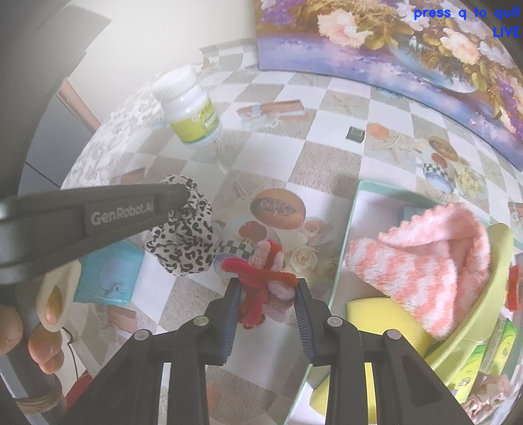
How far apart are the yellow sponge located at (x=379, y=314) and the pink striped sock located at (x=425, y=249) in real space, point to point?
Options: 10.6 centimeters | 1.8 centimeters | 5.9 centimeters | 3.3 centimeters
5.9 centimeters
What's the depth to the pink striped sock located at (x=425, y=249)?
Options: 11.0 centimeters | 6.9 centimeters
11.0 centimeters
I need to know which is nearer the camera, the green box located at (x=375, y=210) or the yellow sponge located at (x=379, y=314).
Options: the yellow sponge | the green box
the yellow sponge
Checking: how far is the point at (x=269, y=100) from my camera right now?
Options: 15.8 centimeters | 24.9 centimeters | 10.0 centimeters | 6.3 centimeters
24.9 centimeters
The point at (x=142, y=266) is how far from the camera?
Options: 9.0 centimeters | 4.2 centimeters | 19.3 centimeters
19.3 centimeters
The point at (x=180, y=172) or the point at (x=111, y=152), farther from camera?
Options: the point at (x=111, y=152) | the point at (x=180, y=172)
the point at (x=111, y=152)
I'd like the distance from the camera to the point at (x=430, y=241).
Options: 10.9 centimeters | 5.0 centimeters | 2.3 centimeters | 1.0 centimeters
10.9 centimeters
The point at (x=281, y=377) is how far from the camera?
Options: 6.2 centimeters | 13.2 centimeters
13.2 centimeters
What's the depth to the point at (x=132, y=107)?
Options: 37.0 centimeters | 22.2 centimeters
37.0 centimeters
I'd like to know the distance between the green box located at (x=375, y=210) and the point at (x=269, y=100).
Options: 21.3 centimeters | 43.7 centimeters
21.3 centimeters
